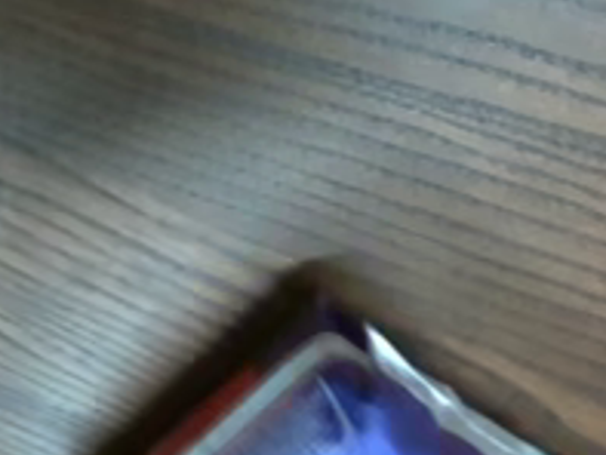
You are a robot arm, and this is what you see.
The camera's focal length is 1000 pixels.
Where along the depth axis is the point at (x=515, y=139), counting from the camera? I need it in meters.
0.262 meters.

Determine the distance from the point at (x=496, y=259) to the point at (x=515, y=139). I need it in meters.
0.034 meters.

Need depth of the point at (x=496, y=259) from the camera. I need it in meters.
0.277 meters.

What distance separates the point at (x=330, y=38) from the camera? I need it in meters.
0.248 meters.

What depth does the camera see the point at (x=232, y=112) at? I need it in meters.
0.254 meters.

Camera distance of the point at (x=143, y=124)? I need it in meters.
0.254 meters.

